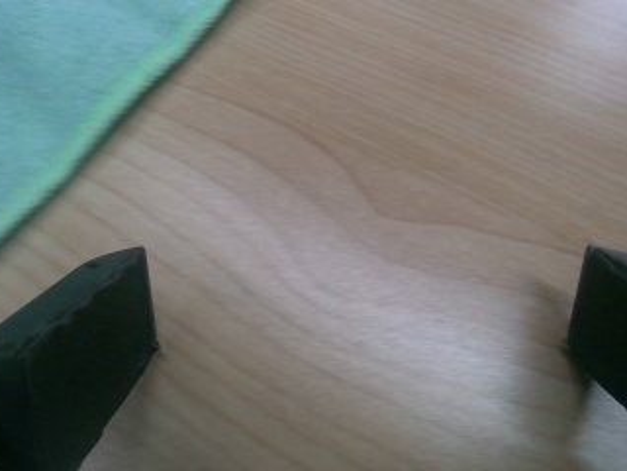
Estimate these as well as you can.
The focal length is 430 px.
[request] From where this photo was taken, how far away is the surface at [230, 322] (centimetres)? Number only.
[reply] 10.1
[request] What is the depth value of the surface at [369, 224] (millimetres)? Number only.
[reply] 109
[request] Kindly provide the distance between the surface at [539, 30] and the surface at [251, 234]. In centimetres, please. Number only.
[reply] 11.3
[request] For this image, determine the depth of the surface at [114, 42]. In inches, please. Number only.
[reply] 5.6
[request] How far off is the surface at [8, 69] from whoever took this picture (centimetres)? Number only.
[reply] 13.9
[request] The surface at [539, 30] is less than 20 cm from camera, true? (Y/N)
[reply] Y.
